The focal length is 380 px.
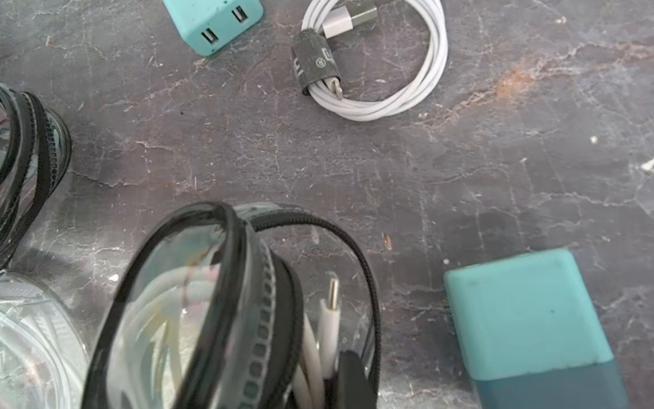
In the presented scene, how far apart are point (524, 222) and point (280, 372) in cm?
12.2

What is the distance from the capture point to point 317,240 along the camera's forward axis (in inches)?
6.87

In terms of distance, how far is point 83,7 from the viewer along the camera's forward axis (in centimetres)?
21.9

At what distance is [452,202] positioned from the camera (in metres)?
0.165

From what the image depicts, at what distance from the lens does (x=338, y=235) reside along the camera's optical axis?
16.7 centimetres

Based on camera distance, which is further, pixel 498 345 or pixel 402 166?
pixel 402 166

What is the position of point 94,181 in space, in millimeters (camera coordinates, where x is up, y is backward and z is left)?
(12, -202, 129)

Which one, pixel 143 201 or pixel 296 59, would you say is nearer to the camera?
pixel 296 59

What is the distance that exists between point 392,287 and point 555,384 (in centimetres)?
6.1

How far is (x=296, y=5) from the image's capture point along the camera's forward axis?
0.622ft

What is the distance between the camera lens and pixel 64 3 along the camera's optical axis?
0.222 m

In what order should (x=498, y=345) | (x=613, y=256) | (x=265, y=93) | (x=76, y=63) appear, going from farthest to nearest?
(x=76, y=63)
(x=265, y=93)
(x=613, y=256)
(x=498, y=345)

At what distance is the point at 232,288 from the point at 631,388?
0.152 meters

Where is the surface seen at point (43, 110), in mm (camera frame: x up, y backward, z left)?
(49, -197, 158)

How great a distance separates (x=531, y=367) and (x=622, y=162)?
0.274ft

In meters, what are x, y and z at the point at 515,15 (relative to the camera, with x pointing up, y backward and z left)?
(0.077, -0.168, -0.081)

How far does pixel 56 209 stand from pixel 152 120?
7.4 cm

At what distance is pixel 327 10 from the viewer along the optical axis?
17.2cm

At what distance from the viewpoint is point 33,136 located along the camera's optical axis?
184 mm

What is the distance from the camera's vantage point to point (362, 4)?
17.6 centimetres

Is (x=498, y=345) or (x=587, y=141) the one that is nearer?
(x=498, y=345)

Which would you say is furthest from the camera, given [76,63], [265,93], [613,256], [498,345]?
[76,63]

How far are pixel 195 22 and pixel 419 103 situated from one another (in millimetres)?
110
